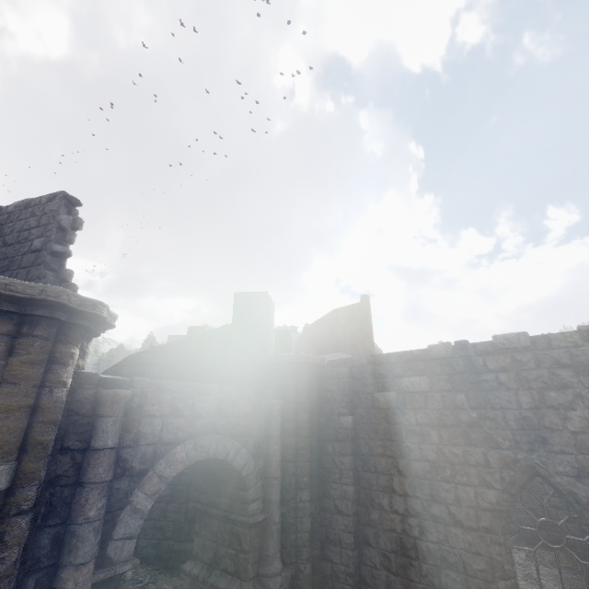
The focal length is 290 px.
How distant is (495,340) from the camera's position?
7145mm

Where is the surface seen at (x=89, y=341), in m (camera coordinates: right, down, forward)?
(-3.74, 0.87, 5.38)

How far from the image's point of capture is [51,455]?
14.9ft

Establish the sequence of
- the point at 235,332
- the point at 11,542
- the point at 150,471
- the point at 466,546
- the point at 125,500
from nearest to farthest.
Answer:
1. the point at 11,542
2. the point at 125,500
3. the point at 150,471
4. the point at 466,546
5. the point at 235,332

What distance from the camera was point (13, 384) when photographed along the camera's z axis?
411 centimetres

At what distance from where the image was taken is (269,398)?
863 cm

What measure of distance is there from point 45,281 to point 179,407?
4.49 m

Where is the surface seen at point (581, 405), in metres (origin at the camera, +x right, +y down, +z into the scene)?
(5.78, 2.24, 5.94)

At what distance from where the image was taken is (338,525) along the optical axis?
801 cm

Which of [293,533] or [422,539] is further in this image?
[293,533]

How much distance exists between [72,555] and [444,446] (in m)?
7.53

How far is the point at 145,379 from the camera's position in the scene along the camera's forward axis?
5.97m

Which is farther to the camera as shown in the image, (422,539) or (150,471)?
(422,539)

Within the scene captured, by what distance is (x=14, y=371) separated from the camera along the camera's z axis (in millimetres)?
4145

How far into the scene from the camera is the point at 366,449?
8.44 meters

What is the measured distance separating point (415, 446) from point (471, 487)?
1.37 metres

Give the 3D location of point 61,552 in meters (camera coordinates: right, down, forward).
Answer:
(-3.47, 3.84, 4.38)

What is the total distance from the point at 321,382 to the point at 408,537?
14.4 feet

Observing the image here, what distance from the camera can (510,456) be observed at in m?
6.37

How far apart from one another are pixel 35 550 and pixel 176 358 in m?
6.98

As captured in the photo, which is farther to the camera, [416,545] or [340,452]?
[340,452]

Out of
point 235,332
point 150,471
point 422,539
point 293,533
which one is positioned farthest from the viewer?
point 235,332

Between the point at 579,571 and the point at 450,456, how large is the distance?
29.0 ft
